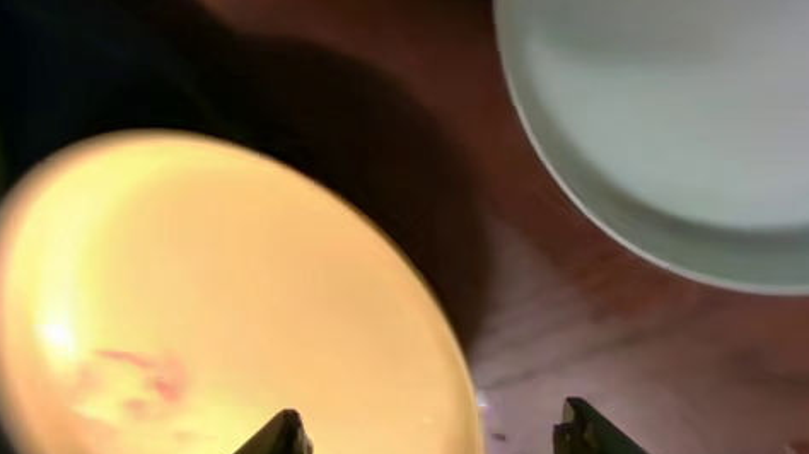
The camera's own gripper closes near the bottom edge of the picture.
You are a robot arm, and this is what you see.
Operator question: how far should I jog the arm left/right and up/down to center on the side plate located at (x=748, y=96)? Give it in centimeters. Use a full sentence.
Pointing the fingers straight at the side plate located at (x=748, y=96) calls for a shift of 9.9 cm right and 4.4 cm up.

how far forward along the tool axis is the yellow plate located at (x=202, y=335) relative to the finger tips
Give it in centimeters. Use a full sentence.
Along the gripper's pointing direction, the yellow plate located at (x=202, y=335) lies ahead of the fingertips by 9.9 cm.

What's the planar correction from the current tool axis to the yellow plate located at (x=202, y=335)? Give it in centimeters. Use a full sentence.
To line the gripper up with the yellow plate located at (x=202, y=335) in its own frame, it should move 8.0 cm left and 4.3 cm down.

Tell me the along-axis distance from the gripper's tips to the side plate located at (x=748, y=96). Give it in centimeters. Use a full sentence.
For the fingertips to be even with the side plate located at (x=748, y=96), the arm must advance 9.8 cm.

